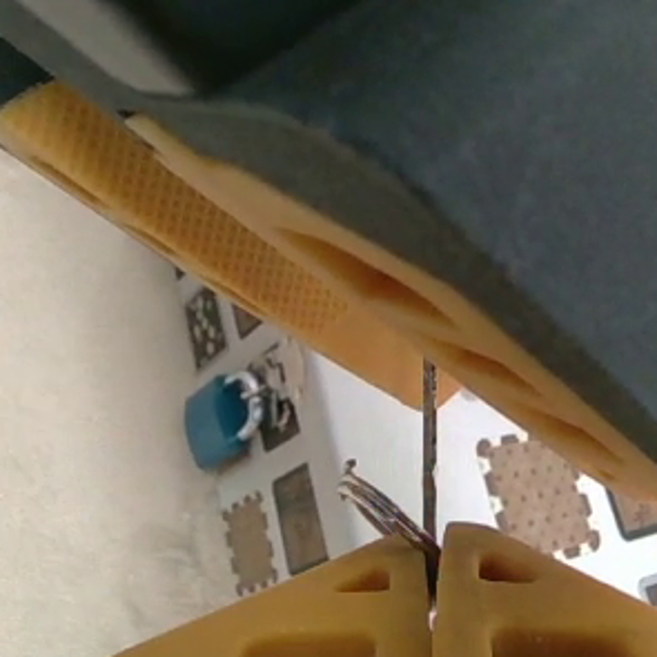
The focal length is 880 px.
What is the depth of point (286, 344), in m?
0.254
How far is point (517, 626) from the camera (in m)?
0.072
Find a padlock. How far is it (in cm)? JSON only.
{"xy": [226, 408], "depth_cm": 27.5}
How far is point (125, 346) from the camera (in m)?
0.300
